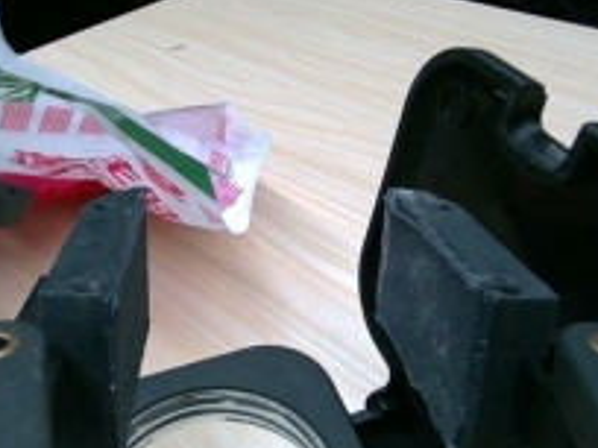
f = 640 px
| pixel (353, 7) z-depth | 57.5 centimetres |
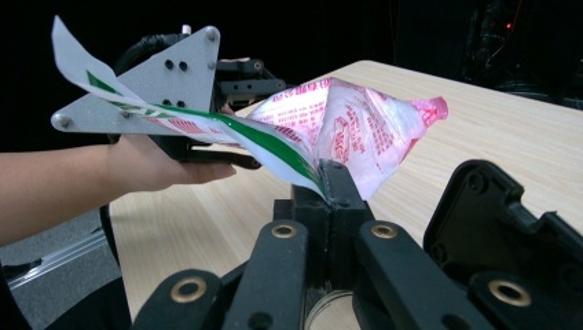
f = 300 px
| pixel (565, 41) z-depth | 132.5 centimetres |
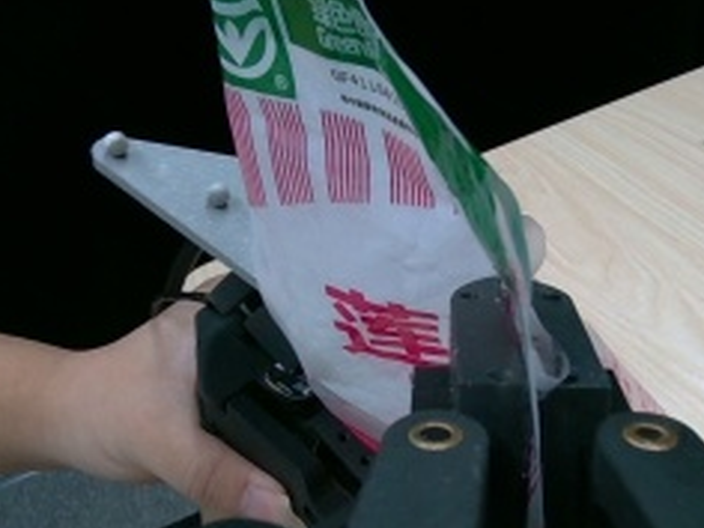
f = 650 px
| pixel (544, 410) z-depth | 7.7 centimetres |
